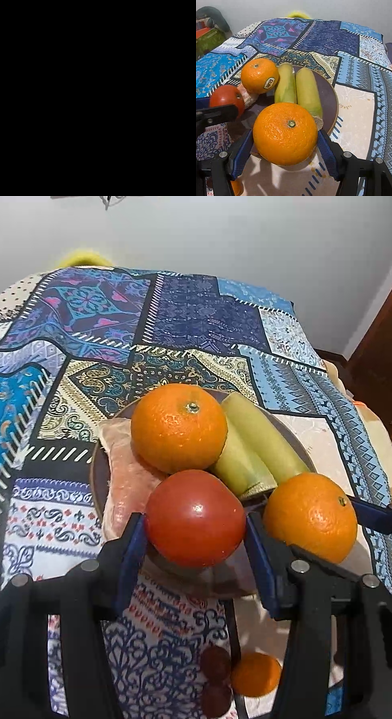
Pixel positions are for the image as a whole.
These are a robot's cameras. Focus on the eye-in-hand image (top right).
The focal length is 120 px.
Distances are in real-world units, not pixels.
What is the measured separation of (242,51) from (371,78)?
355mm

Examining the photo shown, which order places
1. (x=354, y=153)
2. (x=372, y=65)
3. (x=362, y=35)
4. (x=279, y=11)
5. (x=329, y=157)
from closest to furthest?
(x=329, y=157)
(x=354, y=153)
(x=372, y=65)
(x=362, y=35)
(x=279, y=11)

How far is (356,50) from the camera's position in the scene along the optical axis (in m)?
0.306

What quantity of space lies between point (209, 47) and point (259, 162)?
4.895 feet

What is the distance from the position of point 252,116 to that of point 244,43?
314 millimetres

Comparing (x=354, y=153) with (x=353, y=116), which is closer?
(x=354, y=153)

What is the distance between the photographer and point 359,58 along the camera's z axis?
0.287 meters

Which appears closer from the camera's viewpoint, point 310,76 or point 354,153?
point 354,153

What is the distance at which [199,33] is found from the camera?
0.854 metres

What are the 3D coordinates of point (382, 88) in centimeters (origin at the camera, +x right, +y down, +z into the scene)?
(20.0, -2.4, 20.5)

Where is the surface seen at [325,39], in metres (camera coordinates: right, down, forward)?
(0.108, -0.194, 0.341)

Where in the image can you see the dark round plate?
(331, 95)

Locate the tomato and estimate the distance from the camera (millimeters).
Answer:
[227, 98], 120 millimeters

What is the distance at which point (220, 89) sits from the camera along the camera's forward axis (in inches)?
4.95

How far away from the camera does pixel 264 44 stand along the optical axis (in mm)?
349

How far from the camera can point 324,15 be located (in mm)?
938

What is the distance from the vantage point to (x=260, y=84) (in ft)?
0.527

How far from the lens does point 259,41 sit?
1.124ft

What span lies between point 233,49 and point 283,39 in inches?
7.16
